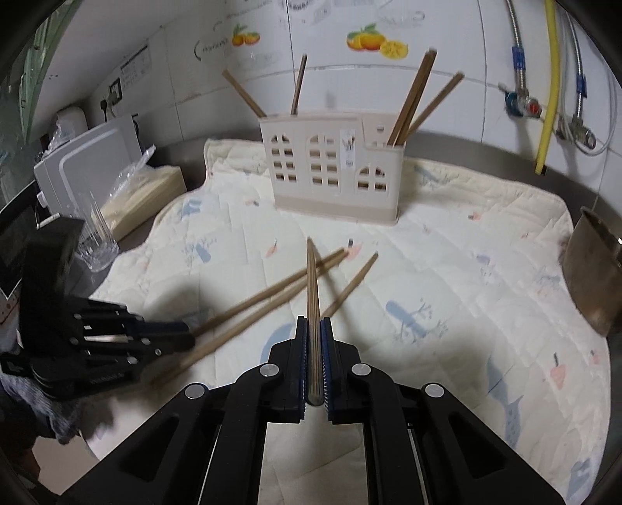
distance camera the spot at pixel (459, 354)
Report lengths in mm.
~160mm.
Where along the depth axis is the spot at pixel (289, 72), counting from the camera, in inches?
~12.9in.
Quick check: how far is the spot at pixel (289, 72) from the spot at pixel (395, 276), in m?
~0.391m.
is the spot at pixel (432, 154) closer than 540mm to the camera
Yes.
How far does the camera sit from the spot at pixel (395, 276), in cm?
~23.6cm.
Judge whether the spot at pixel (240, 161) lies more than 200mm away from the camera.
Yes.
